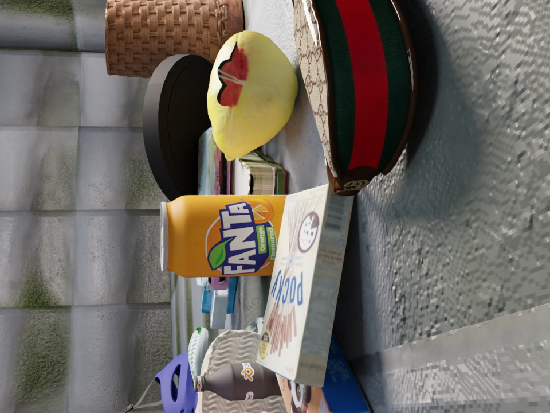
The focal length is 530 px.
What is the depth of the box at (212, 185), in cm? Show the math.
Edges: (210, 128), (210, 291)
True size ≈ 21.7 cm
Size in the image = 291 - 128 = 163 px
Distance from the camera = focal length · true size / size in the image = 530 · 21.7 / 163 = 70.6 cm
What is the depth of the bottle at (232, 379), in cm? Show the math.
Edges: (194, 386), (276, 378)
True size ≈ 8.4 cm
Size in the image = √((276 - 194)² + (386 - 378)²) = 82 px
Distance from the camera = focal length · true size / size in the image = 530 · 8.4 / 82 = 54.3 cm
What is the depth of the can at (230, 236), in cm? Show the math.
Edges: (160, 236), (278, 236)
True size ≈ 11.5 cm
Size in the image = 278 - 160 = 118 px
Distance from the camera = focal length · true size / size in the image = 530 · 11.5 / 118 = 51.7 cm
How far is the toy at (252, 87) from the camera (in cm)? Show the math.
Edges: (246, 30), (246, 154)
True size ≈ 13.8 cm
Size in the image = 154 - 30 = 124 px
Distance from the camera = focal length · true size / size in the image = 530 · 13.8 / 124 = 59.0 cm
